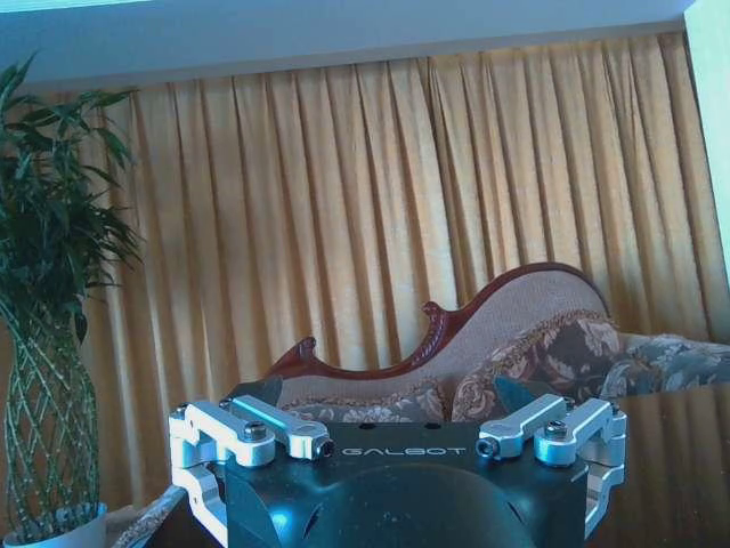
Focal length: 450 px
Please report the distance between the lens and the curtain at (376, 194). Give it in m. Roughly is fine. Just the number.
2.5
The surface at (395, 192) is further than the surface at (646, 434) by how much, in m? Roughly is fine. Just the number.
1.9
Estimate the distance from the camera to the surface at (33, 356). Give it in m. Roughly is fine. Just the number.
1.7
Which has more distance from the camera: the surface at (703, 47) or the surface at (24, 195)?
surface at (703, 47)
